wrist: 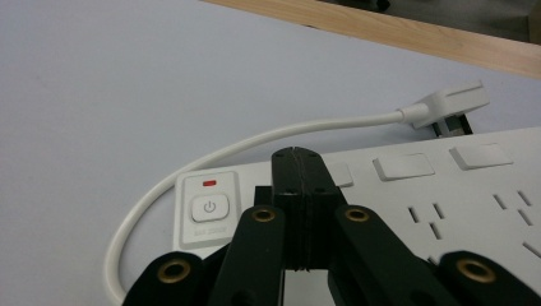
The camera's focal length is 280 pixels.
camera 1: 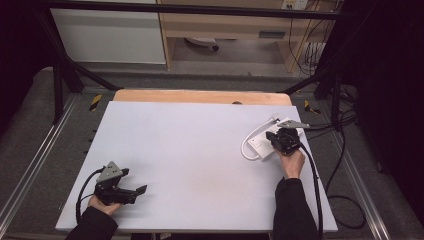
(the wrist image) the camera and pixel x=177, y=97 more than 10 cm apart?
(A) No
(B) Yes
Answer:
B
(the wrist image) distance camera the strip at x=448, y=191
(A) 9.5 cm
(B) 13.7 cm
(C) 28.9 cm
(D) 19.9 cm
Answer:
B
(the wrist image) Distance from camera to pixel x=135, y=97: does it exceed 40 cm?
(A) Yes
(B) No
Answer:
B
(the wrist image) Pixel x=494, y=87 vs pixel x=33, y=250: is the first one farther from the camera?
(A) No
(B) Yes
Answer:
B
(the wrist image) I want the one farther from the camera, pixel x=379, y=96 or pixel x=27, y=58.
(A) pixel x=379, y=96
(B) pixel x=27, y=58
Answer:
B
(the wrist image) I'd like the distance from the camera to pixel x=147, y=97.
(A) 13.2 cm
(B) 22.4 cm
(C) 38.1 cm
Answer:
B
